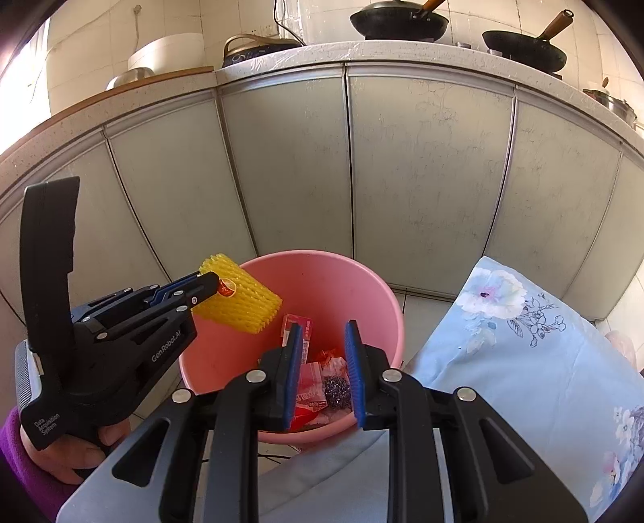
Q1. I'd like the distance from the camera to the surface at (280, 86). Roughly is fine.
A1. approximately 502 mm

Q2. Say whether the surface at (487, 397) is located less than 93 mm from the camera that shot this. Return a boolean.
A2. false

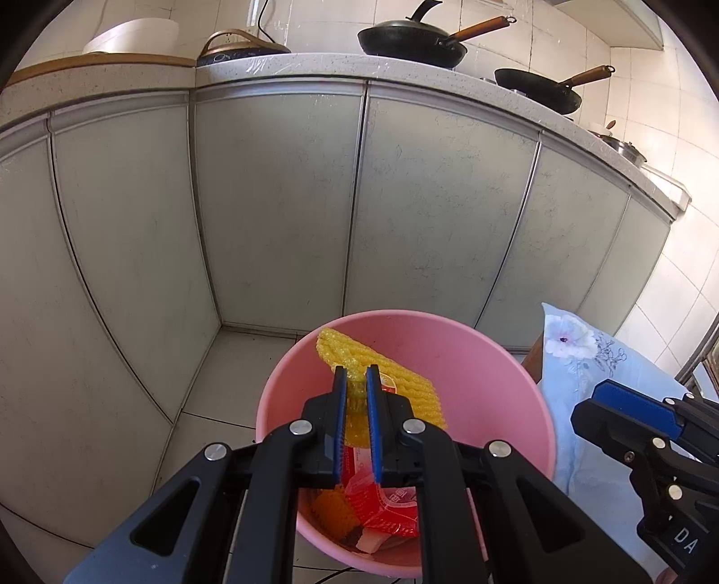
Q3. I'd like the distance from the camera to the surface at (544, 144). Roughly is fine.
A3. approximately 445 mm

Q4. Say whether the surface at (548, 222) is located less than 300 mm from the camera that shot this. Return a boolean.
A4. false

